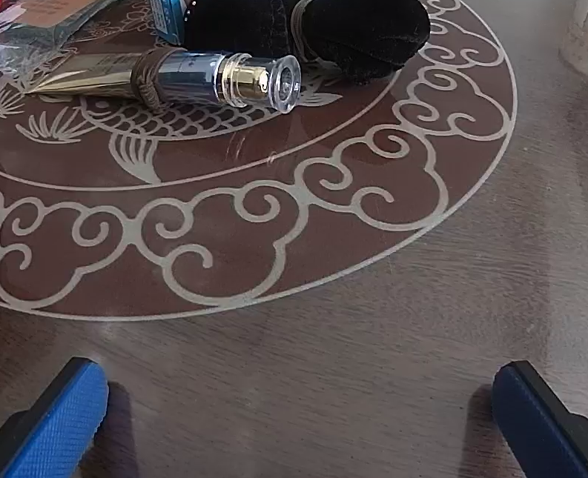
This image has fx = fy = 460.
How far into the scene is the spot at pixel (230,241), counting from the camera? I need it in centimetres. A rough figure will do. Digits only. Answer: 14
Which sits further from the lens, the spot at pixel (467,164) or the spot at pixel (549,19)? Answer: spot at pixel (549,19)
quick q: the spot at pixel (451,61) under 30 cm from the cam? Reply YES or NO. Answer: YES
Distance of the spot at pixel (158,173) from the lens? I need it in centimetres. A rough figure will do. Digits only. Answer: 16
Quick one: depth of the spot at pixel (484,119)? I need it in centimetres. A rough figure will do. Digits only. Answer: 18
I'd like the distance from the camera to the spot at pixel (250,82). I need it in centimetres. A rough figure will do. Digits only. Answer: 15
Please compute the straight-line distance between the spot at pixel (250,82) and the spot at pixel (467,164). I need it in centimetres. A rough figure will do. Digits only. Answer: 8
